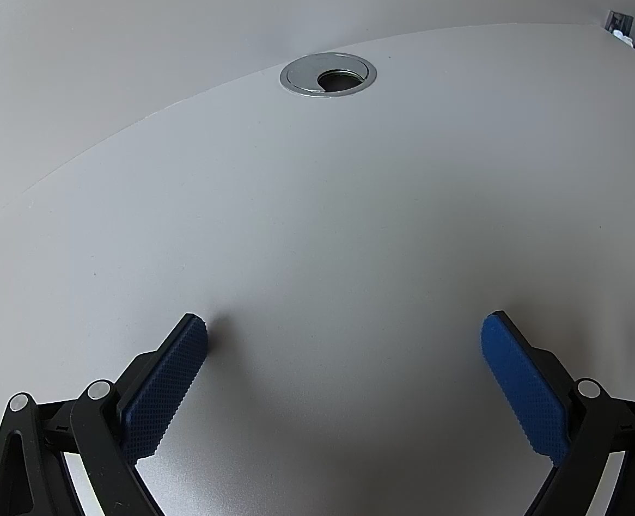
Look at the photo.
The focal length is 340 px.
Q1. How far would I have to move to get from the spot at (x=442, y=109) to the spot at (x=121, y=139) in a straight line? Answer in cm. A rough figure will do. Write numbers in words.
A1. Twenty centimetres

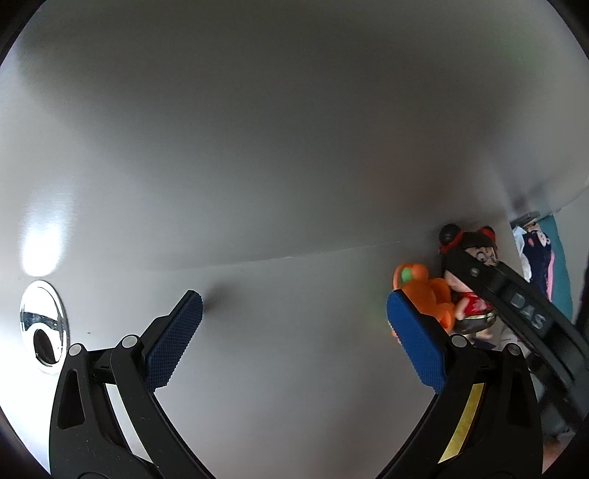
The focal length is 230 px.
Q2. How far would I have to move to get from the spot at (x=150, y=161) to the spot at (x=110, y=276) in a straight line? Answer in cm. A rough figure will do. Write numbers in words.
A2. Nine centimetres

